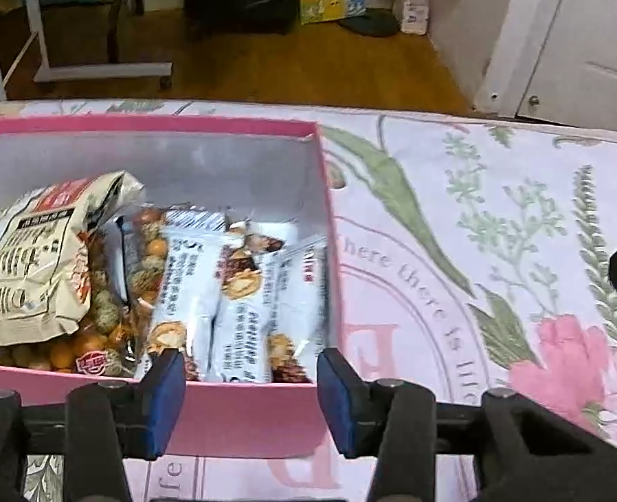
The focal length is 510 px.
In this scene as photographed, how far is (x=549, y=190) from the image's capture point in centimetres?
50.9

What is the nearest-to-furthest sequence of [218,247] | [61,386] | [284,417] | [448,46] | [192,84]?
[61,386]
[284,417]
[218,247]
[192,84]
[448,46]

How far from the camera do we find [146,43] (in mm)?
1426

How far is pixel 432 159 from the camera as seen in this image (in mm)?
519

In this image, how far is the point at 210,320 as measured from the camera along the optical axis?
271mm

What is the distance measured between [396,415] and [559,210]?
0.473 m

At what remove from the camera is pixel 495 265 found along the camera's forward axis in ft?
1.418

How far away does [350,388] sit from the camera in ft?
0.371

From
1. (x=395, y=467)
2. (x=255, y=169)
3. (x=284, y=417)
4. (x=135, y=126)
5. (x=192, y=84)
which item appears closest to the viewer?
(x=395, y=467)

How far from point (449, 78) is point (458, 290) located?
4.297 feet

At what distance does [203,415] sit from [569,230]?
40.2 centimetres

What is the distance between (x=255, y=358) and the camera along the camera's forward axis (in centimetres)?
25.8

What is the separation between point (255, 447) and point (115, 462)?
0.233 m

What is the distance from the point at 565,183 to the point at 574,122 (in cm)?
113.0

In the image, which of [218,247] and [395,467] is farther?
[218,247]

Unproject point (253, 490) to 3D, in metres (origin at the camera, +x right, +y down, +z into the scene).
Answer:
(-0.030, 0.147, 0.290)

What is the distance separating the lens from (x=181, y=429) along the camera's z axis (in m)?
0.264

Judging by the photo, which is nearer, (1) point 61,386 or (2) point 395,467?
(2) point 395,467

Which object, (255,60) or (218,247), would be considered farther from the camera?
(255,60)

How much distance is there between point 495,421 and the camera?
0.089 metres

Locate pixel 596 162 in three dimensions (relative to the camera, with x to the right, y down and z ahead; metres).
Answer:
(0.364, -0.107, 0.567)

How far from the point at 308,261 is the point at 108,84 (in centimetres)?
118.7

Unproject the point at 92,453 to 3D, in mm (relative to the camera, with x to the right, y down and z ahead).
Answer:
(-34, 33, 72)
